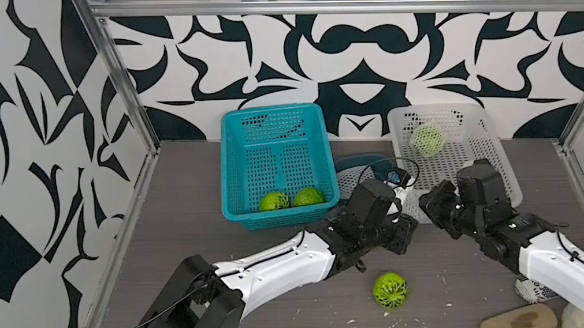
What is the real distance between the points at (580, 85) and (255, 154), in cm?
87.6
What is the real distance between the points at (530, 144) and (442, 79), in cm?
34.8
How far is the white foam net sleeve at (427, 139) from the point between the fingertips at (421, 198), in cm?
30.5
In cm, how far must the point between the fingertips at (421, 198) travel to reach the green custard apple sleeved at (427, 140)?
30.6
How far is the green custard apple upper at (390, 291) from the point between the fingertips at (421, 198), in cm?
19.8
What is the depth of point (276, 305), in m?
0.928
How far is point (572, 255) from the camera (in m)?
0.550
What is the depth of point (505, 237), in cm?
61.0
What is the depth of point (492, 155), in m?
1.100
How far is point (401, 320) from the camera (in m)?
0.909
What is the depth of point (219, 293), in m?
0.502
